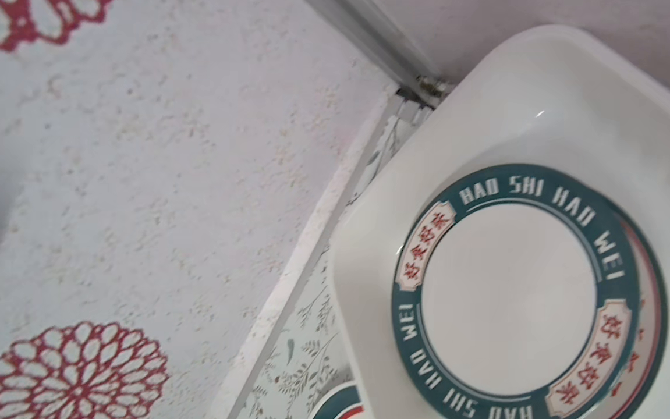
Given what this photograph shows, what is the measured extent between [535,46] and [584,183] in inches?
3.67

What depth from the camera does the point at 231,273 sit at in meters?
0.490

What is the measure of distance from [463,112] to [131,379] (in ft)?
1.502

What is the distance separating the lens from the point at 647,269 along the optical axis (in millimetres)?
213

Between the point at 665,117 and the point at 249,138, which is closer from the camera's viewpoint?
the point at 665,117

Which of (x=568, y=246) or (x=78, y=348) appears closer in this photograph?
(x=568, y=246)

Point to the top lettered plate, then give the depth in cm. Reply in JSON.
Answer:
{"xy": [509, 305], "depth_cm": 27.4}

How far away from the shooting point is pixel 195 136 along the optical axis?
1.354 feet

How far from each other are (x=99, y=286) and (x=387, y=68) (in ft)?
1.206

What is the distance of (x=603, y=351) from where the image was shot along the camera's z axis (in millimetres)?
217

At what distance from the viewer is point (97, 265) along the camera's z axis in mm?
414

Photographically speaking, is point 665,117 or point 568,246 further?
point 568,246

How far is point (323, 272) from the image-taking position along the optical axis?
0.464 metres

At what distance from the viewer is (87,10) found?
1.122ft

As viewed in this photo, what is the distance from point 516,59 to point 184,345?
1.505 feet

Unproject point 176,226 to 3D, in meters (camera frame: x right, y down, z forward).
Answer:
(-0.161, 0.020, 0.438)

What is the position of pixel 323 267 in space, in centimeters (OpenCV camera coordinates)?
(-1.0, 6.6, 46.6)

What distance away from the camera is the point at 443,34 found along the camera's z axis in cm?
36.8
